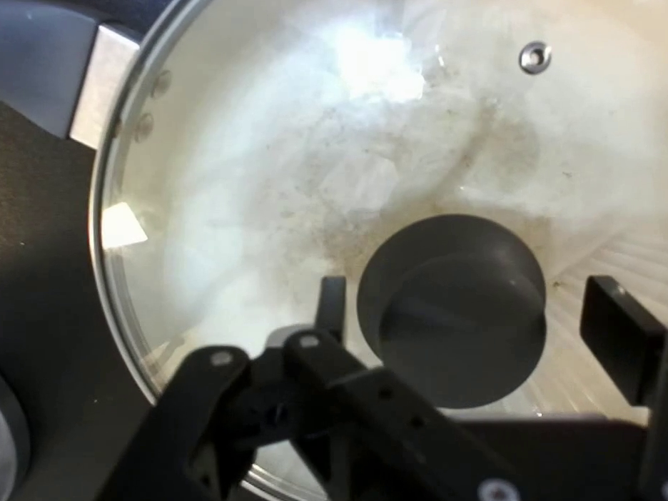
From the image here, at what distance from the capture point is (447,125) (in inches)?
7.87

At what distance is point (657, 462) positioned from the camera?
2.84 inches

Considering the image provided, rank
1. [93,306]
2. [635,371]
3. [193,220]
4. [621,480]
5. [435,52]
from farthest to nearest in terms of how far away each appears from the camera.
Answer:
1. [93,306]
2. [193,220]
3. [435,52]
4. [635,371]
5. [621,480]

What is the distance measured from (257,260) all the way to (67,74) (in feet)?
0.317

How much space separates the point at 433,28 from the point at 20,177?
0.221 meters

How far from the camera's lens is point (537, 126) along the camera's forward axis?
0.198 meters

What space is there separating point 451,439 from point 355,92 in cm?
14.9

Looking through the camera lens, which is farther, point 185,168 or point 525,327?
point 185,168

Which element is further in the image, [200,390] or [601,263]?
[601,263]

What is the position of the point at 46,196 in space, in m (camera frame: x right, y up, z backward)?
(-0.148, 0.028, -0.283)

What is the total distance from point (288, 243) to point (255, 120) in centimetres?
5.0

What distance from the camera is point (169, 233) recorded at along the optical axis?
0.705 ft

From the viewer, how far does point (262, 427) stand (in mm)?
116

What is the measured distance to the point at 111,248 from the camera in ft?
0.690

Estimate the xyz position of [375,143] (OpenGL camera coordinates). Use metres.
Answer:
(0.016, 0.042, -0.204)

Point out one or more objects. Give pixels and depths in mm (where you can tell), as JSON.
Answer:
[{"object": "round dark-grey knob", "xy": [454, 310], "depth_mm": 167}, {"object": "round transparent glass lid", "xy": [439, 148]}]

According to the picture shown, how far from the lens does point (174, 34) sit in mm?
185

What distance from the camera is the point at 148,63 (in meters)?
0.187
